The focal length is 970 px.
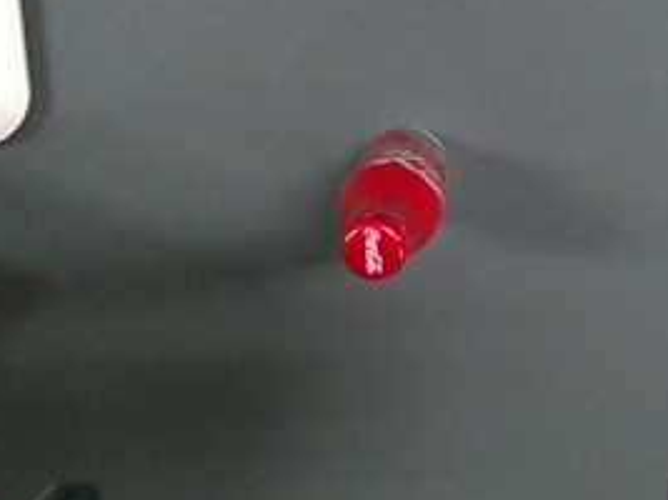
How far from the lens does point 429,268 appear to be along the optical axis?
61.3 centimetres

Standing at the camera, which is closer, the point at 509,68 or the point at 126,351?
the point at 509,68

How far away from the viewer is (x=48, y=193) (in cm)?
63.1

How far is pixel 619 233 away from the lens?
59.1 centimetres

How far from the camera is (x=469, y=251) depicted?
1.990ft

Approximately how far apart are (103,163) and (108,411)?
16.7 centimetres

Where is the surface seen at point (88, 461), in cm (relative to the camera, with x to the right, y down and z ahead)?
(-16.2, 14.0, 68.0)

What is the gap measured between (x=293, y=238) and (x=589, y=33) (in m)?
0.223

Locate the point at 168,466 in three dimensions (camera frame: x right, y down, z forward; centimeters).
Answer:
(-10.8, 14.3, 67.4)

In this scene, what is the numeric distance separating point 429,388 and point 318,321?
3.32 inches

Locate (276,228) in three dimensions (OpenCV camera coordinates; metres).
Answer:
(-0.035, -0.014, 0.619)

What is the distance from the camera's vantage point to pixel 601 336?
2.003 ft

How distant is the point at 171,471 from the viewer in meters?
0.675

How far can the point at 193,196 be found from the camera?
2.033 feet

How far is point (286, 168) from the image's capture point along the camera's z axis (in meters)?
0.607

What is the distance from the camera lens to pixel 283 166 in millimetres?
607

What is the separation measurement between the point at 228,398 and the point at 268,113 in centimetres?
19.2

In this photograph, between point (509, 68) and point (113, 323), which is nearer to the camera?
point (509, 68)

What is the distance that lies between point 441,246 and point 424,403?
0.108m

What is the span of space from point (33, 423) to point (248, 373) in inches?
5.95
